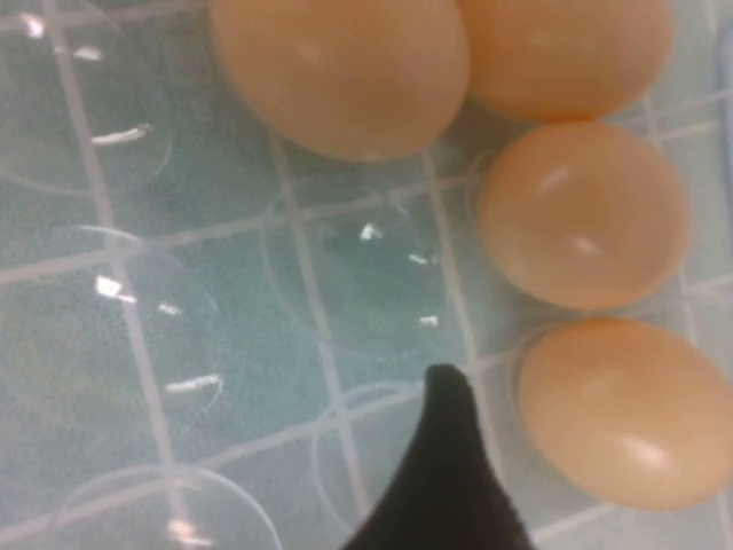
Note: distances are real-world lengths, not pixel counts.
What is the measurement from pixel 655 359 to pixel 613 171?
0.05 m

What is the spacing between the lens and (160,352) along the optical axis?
150 mm

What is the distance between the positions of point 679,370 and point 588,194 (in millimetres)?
48

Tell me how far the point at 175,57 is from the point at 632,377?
0.414ft

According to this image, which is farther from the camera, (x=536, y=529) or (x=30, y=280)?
(x=536, y=529)

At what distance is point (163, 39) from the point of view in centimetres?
15.3

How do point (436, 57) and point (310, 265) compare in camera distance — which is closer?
point (436, 57)

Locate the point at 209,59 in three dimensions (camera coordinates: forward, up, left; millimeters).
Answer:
(157, 50, 33)

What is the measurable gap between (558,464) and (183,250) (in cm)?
10.2

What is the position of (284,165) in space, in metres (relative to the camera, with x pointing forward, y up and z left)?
(0.162, 0.027, 0.017)

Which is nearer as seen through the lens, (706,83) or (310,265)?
(310,265)

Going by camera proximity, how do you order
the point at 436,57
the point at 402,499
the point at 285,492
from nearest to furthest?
the point at 402,499 → the point at 436,57 → the point at 285,492

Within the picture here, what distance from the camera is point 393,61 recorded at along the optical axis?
0.13m

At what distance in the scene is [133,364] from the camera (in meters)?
0.15

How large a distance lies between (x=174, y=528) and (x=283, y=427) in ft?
0.10

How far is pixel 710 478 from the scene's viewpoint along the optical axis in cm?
15.8

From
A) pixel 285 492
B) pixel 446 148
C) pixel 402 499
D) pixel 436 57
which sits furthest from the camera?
pixel 446 148

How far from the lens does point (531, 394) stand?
0.17 metres

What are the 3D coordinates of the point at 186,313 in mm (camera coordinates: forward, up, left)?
(152, -7, 37)

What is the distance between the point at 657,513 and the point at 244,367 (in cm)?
13.5

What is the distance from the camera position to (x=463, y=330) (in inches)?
7.11

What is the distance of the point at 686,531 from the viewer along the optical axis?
21.3cm

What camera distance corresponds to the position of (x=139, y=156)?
15.0 cm
